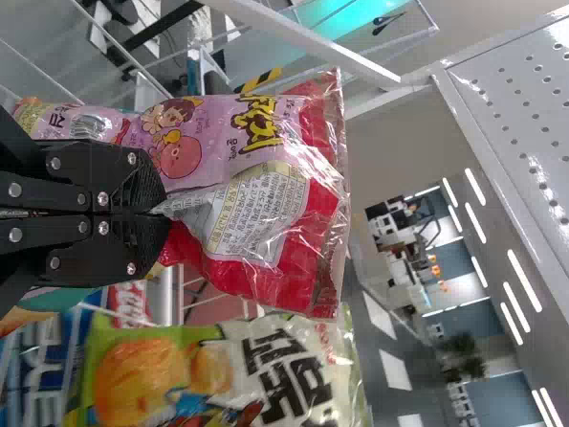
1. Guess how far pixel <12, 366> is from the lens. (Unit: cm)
Around 31.0 centimetres.
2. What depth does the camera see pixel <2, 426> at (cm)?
Around 29.3 centimetres.
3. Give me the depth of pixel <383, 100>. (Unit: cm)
Around 40.2 centimetres.
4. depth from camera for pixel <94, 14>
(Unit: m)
Around 2.035 metres.
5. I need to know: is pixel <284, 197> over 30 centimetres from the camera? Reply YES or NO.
NO.
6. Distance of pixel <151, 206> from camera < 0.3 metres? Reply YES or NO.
YES.
